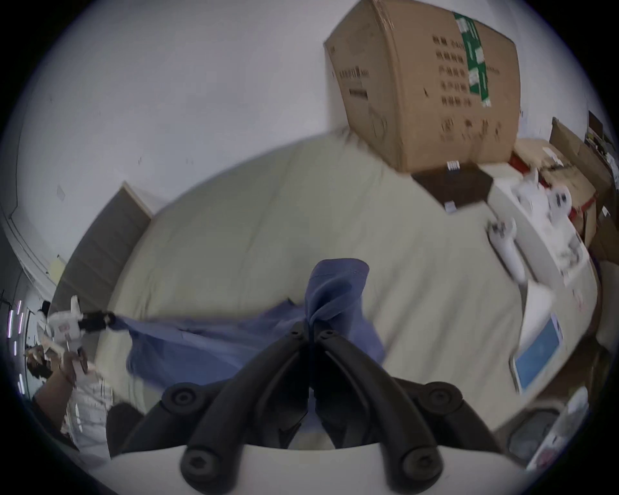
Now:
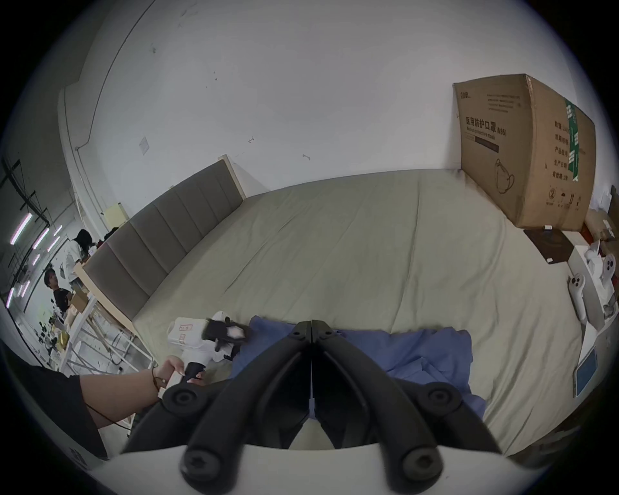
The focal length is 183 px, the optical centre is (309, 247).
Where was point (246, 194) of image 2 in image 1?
[152, 211]
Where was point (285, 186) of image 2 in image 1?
[182, 194]
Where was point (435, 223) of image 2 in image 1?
[290, 198]
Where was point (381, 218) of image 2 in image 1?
[241, 208]
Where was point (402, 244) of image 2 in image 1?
[250, 232]
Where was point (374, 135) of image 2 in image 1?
[246, 119]
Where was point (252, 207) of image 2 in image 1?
[155, 224]
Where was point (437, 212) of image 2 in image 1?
[298, 184]
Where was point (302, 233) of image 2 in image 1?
[181, 243]
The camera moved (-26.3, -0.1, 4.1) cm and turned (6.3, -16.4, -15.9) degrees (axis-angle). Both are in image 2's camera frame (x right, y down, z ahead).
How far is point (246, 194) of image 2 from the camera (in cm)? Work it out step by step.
Same point in image 1: (152, 211)
Lens distortion: too large to triangulate
Estimated depth ≈ 136.2 cm
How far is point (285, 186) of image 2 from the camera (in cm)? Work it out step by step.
Same point in image 1: (182, 194)
Lens distortion: too large to triangulate
Estimated depth ≈ 123.1 cm
